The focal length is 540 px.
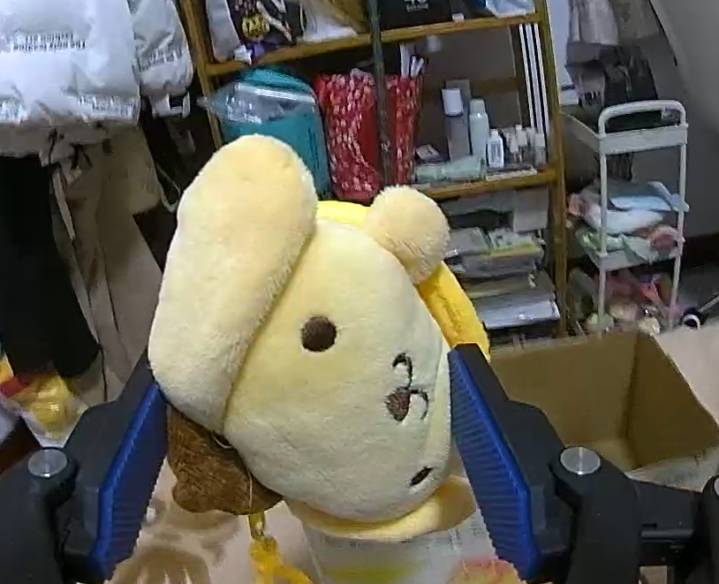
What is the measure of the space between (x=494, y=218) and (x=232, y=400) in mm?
1139

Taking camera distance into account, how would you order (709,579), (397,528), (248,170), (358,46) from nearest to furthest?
(709,579)
(248,170)
(397,528)
(358,46)

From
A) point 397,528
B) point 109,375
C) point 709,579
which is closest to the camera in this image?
point 709,579

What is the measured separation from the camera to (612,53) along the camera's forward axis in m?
0.864

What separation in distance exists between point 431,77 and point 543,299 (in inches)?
22.85

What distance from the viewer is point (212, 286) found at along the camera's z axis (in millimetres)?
91

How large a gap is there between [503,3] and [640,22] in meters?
0.404

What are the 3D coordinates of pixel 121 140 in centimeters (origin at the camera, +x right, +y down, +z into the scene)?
(-46.9, -29.0, 97.0)

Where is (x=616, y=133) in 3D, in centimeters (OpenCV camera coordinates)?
(45.7, -26.1, 85.3)

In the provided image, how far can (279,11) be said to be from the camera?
3.146ft

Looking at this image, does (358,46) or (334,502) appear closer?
(334,502)

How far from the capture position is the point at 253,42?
940 mm

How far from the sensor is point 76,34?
62.8cm

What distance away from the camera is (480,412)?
93mm

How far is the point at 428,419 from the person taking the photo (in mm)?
108

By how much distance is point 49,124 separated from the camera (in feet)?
2.012

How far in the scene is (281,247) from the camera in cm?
9.2

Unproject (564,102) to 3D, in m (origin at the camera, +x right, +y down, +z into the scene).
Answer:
(0.476, -0.413, 1.125)

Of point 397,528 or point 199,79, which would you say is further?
point 199,79

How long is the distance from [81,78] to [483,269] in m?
0.870

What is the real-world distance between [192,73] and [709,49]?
997mm

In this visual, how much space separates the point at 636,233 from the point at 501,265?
1.018ft

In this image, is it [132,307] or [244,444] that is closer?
[244,444]
